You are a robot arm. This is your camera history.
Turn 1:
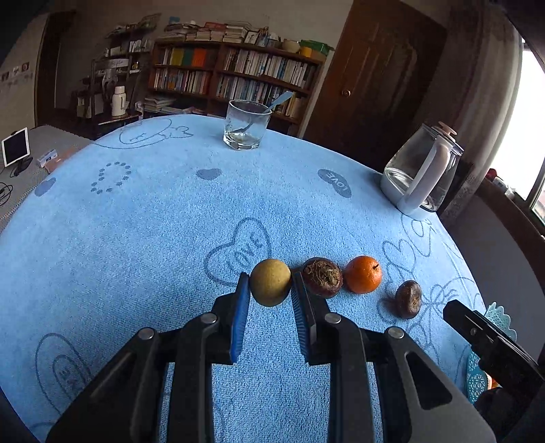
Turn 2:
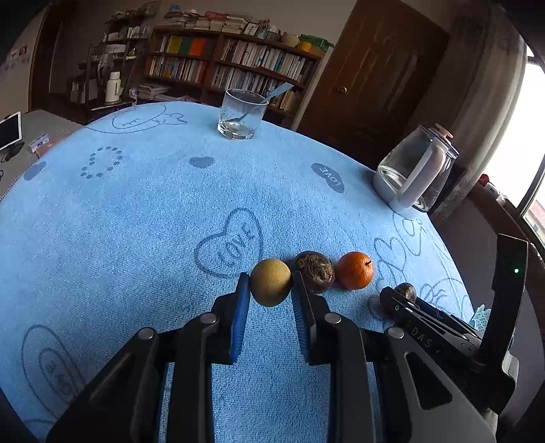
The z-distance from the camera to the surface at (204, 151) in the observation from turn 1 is 302 mm.
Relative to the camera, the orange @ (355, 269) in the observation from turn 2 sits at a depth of 182 mm.
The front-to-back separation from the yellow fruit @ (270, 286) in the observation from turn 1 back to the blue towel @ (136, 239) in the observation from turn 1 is 49 mm.
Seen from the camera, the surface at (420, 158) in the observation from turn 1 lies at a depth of 344 mm.
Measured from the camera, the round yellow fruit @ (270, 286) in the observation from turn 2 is 110 mm away.
